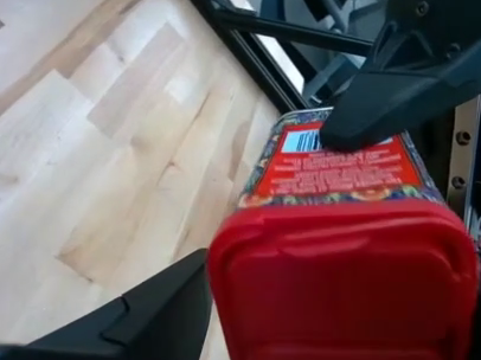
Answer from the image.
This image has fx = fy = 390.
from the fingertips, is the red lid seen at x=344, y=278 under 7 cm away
yes
